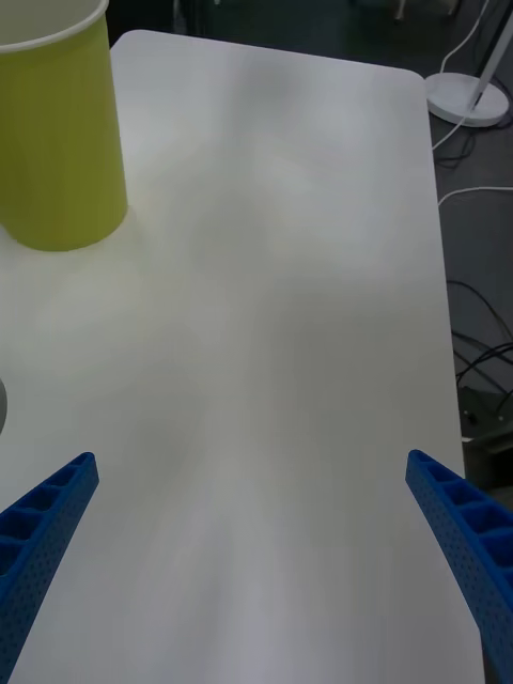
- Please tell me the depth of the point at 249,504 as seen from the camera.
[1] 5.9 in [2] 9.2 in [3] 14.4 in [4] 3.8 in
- 3
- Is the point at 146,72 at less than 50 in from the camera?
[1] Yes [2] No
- 1
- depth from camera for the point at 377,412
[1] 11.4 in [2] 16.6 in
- 2
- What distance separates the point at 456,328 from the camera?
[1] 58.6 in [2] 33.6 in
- 1
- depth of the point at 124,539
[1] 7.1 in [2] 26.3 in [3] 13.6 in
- 3
